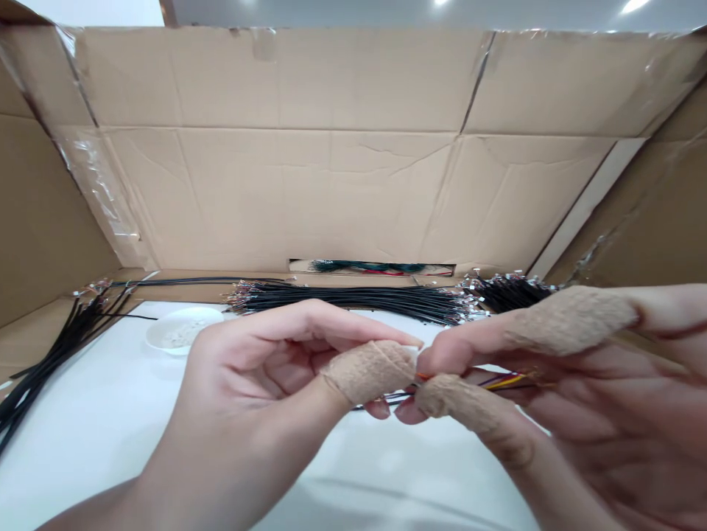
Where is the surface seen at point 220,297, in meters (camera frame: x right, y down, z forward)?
(-0.297, 0.096, 0.492)

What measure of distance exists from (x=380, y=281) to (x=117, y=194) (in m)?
0.699

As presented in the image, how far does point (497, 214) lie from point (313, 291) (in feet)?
1.663

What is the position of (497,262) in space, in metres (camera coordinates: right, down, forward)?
(0.389, -0.010, 0.724)

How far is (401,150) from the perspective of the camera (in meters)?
0.500

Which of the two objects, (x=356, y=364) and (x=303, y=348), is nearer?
(x=356, y=364)

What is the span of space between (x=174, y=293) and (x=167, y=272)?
18.7 cm

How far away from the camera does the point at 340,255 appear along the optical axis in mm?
670

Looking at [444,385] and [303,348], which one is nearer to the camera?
[444,385]

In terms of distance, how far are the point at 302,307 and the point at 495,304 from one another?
61.8 cm

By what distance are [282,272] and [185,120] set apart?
1.605 ft

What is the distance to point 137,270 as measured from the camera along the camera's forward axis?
59.3 cm

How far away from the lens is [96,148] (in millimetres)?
404

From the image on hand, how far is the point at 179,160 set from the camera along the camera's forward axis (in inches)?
17.91

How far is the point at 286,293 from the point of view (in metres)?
0.494

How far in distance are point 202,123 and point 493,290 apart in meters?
0.797

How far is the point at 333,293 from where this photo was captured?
1.689 feet

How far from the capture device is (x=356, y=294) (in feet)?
1.723

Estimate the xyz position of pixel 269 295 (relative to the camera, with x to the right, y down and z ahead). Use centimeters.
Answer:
(-17.7, 8.5, 47.9)

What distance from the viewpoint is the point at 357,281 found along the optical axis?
0.648 m
